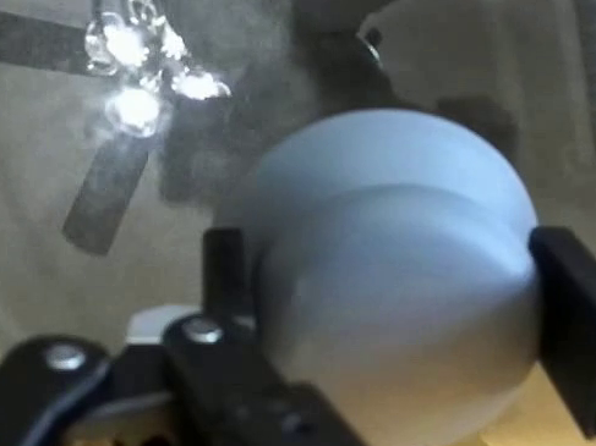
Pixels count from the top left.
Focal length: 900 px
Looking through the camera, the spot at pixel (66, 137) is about 0.259 meters away.
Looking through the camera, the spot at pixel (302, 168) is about 0.175 meters away.
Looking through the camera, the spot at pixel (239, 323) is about 0.130 meters away.
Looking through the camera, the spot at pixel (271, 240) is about 0.169 meters away.
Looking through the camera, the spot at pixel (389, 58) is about 0.263 meters away.
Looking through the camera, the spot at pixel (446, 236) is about 0.160 meters away.
